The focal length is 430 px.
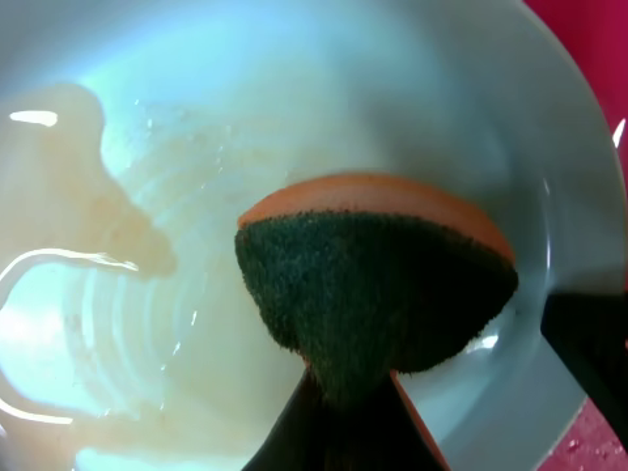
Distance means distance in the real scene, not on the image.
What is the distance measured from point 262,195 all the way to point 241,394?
0.06 meters

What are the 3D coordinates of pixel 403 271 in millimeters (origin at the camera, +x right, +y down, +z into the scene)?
(17, 7, 79)

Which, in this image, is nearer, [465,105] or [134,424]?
[465,105]

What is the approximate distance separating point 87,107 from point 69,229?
1.15 inches

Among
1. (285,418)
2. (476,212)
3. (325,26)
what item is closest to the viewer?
(285,418)

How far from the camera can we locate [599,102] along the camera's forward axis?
11.2 cm

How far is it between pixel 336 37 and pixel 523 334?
0.334ft

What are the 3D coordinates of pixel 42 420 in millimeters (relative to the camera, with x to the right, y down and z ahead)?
(-73, 50, 120)

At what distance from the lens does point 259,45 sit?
0.09 m

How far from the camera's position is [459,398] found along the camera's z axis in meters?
0.14

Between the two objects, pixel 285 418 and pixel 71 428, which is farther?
pixel 71 428

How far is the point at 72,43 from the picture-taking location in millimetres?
91

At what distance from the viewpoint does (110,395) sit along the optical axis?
0.12 m

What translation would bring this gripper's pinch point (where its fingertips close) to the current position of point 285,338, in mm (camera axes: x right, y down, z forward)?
(-12, -14, -12)

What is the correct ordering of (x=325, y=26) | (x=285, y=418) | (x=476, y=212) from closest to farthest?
(x=285, y=418) → (x=325, y=26) → (x=476, y=212)

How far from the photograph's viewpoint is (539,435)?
13.1 centimetres

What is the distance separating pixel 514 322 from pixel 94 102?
0.13 meters

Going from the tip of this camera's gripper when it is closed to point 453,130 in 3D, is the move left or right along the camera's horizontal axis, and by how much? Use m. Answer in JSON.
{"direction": "right", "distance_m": 0.028}

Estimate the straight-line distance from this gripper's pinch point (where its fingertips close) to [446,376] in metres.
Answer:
0.05

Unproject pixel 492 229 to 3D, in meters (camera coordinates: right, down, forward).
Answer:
(0.051, -0.002, 0.118)

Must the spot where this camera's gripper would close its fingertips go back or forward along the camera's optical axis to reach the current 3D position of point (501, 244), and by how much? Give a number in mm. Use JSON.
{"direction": "forward", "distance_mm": 24}

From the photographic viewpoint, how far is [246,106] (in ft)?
0.33

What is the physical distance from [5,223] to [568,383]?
161 millimetres

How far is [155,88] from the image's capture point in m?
0.10

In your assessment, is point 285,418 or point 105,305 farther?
point 105,305

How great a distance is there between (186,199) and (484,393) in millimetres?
109

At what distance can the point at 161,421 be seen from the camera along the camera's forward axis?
12.5cm
